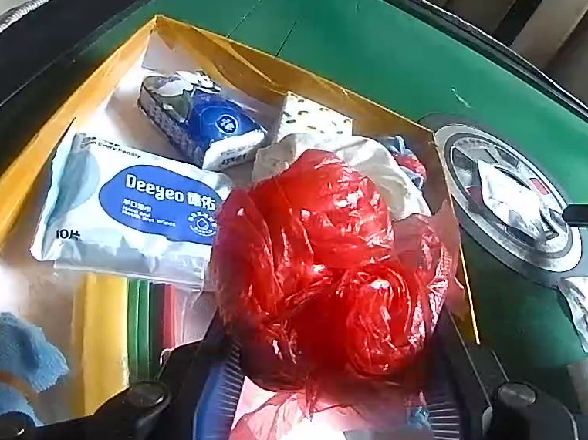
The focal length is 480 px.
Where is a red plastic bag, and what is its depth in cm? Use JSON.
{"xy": [330, 293], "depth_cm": 9.3}
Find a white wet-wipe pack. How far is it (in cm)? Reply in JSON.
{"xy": [124, 209], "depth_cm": 20.2}
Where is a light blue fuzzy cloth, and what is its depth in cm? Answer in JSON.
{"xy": [5, 345], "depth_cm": 12.7}
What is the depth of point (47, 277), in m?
0.179
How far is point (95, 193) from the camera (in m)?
0.199
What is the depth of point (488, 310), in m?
0.307
